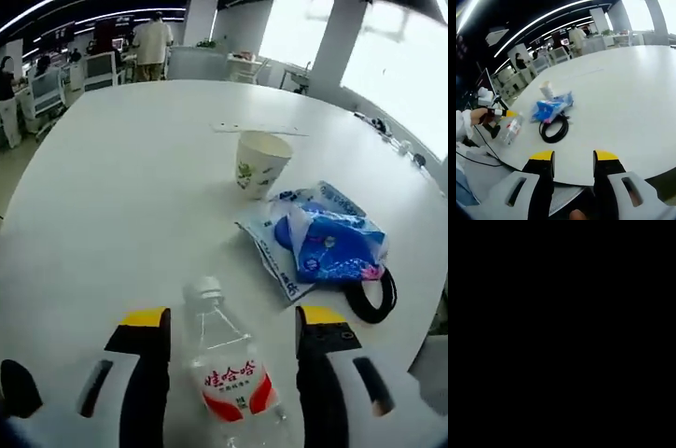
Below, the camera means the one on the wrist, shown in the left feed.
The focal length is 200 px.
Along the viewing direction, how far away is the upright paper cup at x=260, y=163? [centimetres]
22.6
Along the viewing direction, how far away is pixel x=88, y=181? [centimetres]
25.3
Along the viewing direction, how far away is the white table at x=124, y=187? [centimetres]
25.7
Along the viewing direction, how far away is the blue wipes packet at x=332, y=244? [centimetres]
21.4
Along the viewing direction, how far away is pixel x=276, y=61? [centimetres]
279.5
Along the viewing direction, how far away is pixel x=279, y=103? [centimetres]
66.5
